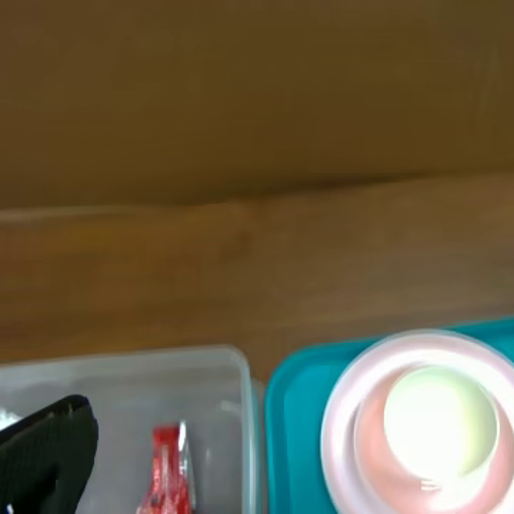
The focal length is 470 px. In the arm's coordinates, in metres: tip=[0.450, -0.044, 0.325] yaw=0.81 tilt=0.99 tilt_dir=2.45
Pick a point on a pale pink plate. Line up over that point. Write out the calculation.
Pale pink plate: at (370, 487)
Spot straight below the gripper: (357, 503)
Error right in the image ~ 0.010 m
Error up in the image ~ 0.008 m
Image right, in the arm's axes = (cos(yaw), sin(yaw)) = (cos(0.81), sin(0.81)) = (0.689, 0.724)
Image up, in the arm's axes = (-sin(yaw), cos(yaw)) = (-0.724, 0.689)
Move = error right * image right + error up * image up = 0.010 * (0.689, 0.724) + 0.008 * (-0.724, 0.689) = (0.001, 0.013) m
New position = tip + move = (0.450, -0.044) + (0.001, 0.013) = (0.451, -0.031) m
Length of the move = sqrt(0.001**2 + 0.013**2) = 0.013 m
Already lined up (within 0.02 m)? 0.013 < 0.02, so yes
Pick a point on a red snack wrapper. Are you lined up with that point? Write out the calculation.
Red snack wrapper: at (170, 490)
Spot straight below the gripper: (357, 503)
Error right in the image ~ -0.147 m
Error up in the image ~ 0.008 m
Image right, in the arm's axes = (cos(yaw), sin(yaw)) = (cos(0.81), sin(0.81)) = (0.689, 0.724)
Image up, in the arm's axes = (-sin(yaw), cos(yaw)) = (-0.724, 0.689)
Move = error right * image right + error up * image up = -0.147 * (0.689, 0.724) + 0.008 * (-0.724, 0.689) = (-0.107, -0.101) m
New position = tip + move = (0.450, -0.044) + (-0.107, -0.101) = (0.343, -0.145) m
Length of the move = sqrt((-0.107)**2 + (-0.101)**2) = 0.147 m
Lined up (within 0.02 m)? 0.147 >= 0.02, so no
